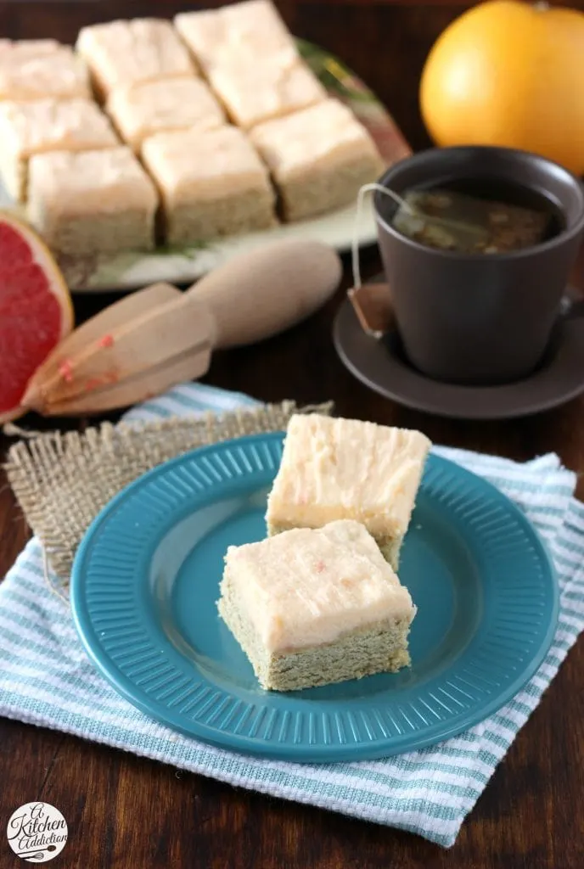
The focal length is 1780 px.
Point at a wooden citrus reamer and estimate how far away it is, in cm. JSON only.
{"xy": [181, 328], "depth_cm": 80.5}
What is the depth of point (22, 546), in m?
0.728
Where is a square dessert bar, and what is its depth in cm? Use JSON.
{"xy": [316, 608], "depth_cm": 63.2}
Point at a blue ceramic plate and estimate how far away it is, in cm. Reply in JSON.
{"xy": [328, 722], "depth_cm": 62.8}
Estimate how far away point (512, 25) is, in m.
0.889
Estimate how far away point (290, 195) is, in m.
0.897
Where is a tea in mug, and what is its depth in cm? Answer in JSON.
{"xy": [478, 217], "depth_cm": 78.9}
